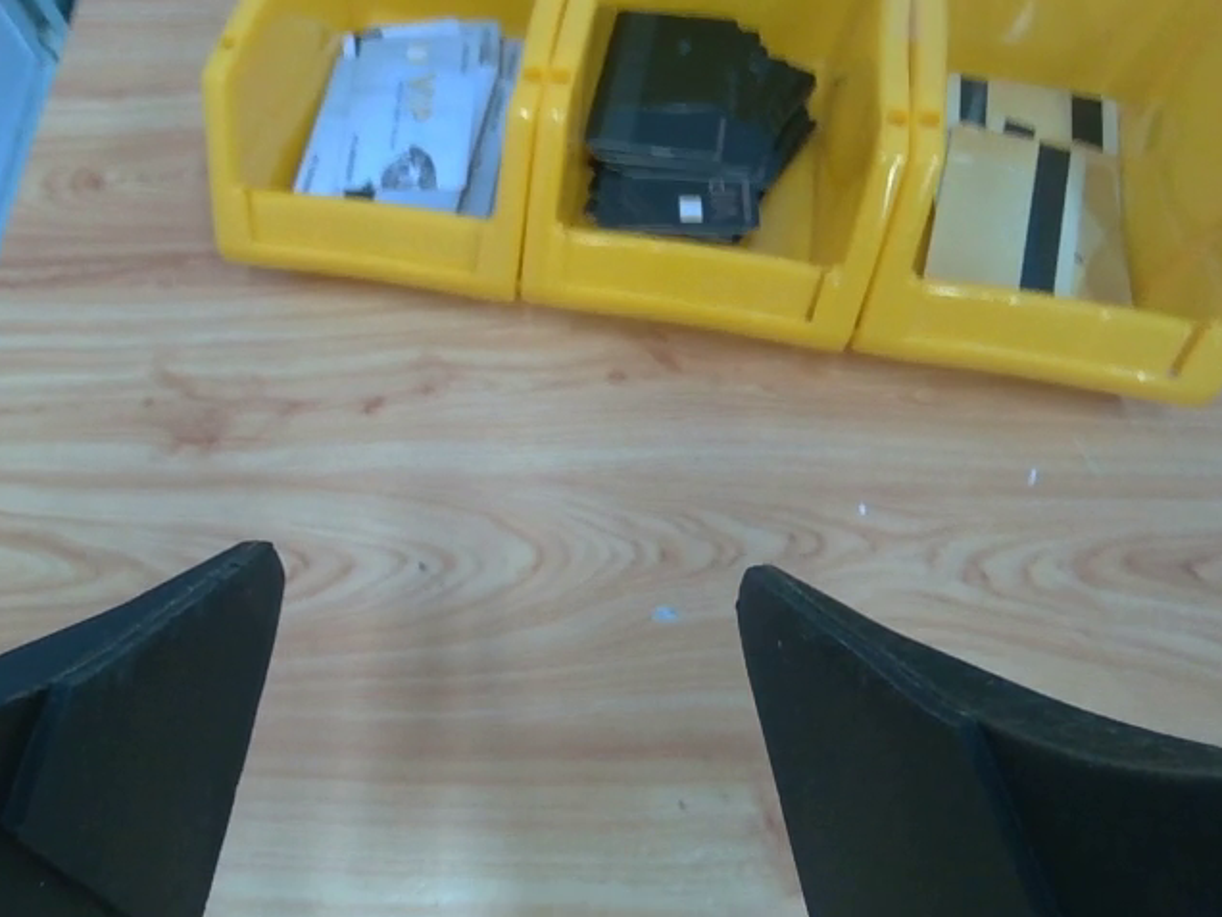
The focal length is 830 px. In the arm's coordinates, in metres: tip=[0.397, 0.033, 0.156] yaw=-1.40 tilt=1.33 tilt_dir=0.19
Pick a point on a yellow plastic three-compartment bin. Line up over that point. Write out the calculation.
Yellow plastic three-compartment bin: at (1178, 58)
Where the gripper would land: (530, 713)
Offset right in the picture ≈ 0.250 m
Offset up in the picture ≈ 0.239 m
Picture right, in the arm's axes = (cos(yaw), sin(yaw)) = (cos(-1.40), sin(-1.40)) = (0.170, -0.985)
Picture up, in the arm's axes = (-sin(yaw), cos(yaw)) = (0.985, 0.170)
Move = offset right * picture right + offset up * picture up = 0.250 * (0.170, -0.985) + 0.239 * (0.985, 0.170) = (0.278, -0.206) m
Goal = tip + move = (0.397, 0.033) + (0.278, -0.206) = (0.675, -0.173) m
Length of the move = sqrt(0.278^2 + (-0.206)^2) = 0.346 m
Lined up already (within 0.02 m)? 0.346 >= 0.02, so no
